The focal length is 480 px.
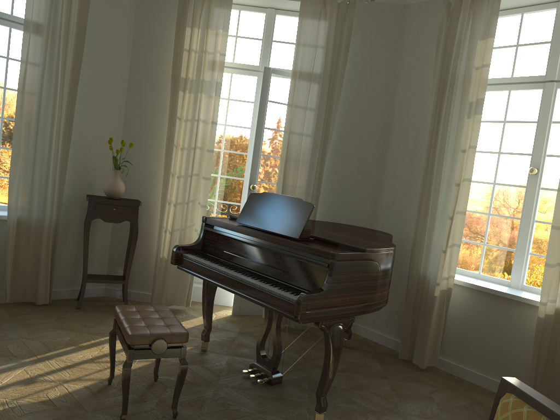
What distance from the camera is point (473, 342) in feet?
14.1

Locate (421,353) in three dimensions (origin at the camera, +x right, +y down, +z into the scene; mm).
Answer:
(1283, 1298, 4385)

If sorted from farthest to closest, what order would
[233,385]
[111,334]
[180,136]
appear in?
[180,136] > [233,385] > [111,334]

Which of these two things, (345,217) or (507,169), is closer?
(507,169)

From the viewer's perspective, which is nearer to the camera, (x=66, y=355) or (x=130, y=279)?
(x=66, y=355)

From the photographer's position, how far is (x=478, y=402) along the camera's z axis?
3873 millimetres

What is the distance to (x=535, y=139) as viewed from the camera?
14.1 ft

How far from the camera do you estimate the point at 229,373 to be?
3.78m

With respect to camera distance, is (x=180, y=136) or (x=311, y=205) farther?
(x=180, y=136)

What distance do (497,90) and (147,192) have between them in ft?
12.1

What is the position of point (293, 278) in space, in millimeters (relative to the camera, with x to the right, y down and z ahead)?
(92, 455, 3215)

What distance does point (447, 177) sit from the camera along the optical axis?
4322mm

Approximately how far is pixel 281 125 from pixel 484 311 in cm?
273

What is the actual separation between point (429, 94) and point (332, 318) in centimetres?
273

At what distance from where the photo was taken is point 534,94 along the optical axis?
433 cm

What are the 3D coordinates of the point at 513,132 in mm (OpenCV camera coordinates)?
(2142, -709, 4444)

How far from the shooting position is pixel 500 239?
4.49 meters

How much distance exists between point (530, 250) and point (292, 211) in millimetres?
2304

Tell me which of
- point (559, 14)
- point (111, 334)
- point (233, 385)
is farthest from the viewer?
point (559, 14)

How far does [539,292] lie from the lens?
4.20 metres

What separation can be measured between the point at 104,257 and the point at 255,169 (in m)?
1.92

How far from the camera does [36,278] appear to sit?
4719 mm

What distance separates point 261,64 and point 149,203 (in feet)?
6.49
